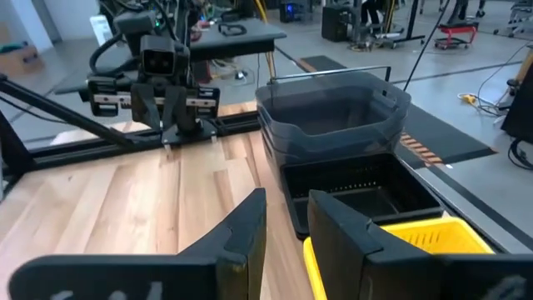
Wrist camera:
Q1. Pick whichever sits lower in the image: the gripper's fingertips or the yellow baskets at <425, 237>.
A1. The yellow baskets at <425, 237>

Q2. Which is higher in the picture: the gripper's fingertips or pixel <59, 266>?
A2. The gripper's fingertips

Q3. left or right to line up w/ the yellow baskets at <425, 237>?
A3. Right

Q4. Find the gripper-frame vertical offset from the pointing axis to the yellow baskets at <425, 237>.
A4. 11.6 cm down

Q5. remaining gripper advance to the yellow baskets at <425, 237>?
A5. About 11.9 cm

